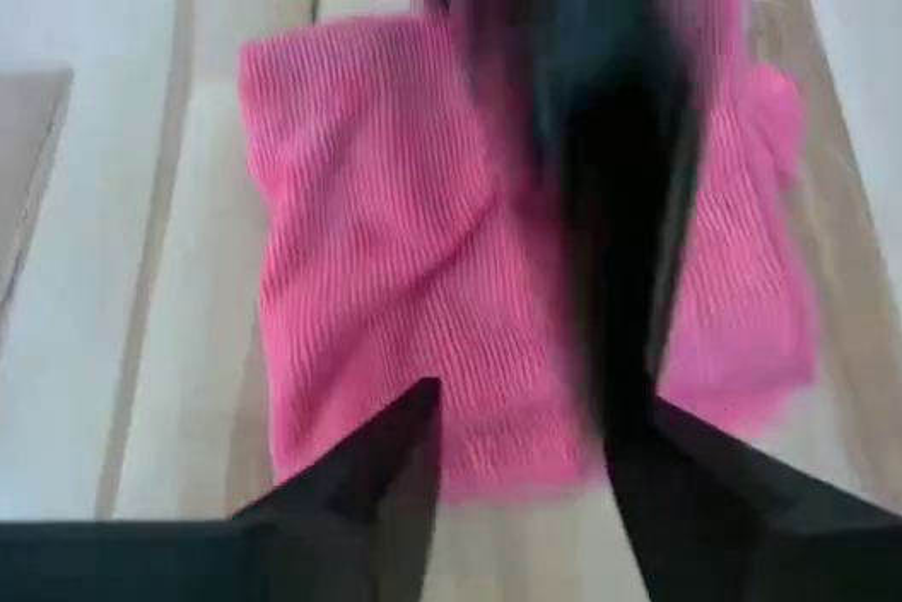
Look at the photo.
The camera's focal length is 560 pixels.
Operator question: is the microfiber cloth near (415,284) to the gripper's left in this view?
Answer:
yes
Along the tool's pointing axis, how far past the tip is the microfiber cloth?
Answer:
Approx. 1.9 inches.
